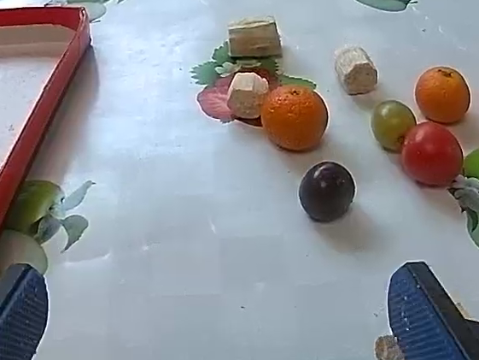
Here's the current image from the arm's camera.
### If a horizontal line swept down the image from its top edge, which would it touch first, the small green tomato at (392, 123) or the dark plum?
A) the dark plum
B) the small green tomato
B) the small green tomato

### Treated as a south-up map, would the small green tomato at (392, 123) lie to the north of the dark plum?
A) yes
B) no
B) no

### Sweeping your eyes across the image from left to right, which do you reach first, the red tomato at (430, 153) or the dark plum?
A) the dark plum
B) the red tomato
A) the dark plum

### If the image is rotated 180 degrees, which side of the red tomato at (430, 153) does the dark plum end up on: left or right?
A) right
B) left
A) right

